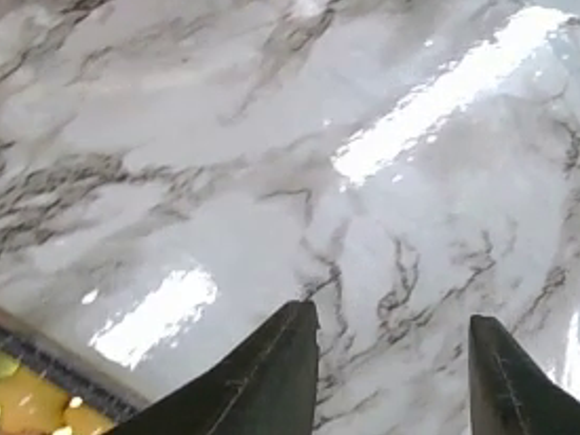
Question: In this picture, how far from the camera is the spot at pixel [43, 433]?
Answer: Looks like 26.0 centimetres.

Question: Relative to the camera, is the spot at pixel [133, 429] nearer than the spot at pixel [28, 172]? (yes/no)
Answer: Yes.

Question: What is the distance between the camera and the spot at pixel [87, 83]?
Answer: Approximately 29.1 centimetres.

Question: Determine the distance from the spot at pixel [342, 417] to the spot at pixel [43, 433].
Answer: About 9.2 centimetres.

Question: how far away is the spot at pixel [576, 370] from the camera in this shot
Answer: It's about 28.3 centimetres away.

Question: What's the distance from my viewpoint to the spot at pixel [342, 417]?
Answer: Roughly 27.7 centimetres from the viewpoint.

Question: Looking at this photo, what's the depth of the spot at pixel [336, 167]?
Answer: About 29.0 centimetres from the camera.

